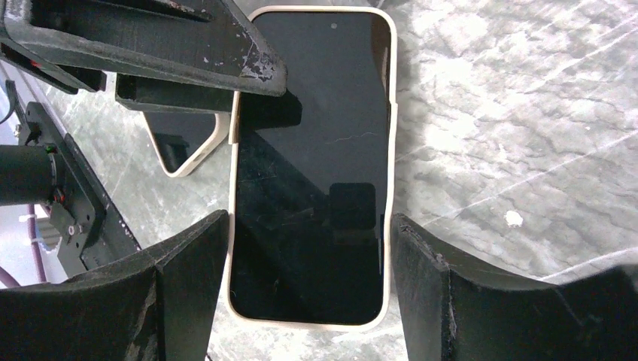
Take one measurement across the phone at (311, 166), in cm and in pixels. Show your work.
True size ≈ 7.5 cm
Opposite edges: (233, 163), (393, 170)
Size in the image = √((393 − 233)² + (170 − 163)²) = 160 px
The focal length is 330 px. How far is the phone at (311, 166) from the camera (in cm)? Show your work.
Depth = focal length × true size / size in the image = 330 × 7.5 / 160 = 15.5 cm
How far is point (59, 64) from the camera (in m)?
0.10
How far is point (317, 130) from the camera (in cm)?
15.2
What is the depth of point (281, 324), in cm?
14.3
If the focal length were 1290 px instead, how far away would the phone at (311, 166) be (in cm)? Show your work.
Depth = focal length × true size / size in the image = 1290 × 7.5 / 160 = 60.5 cm
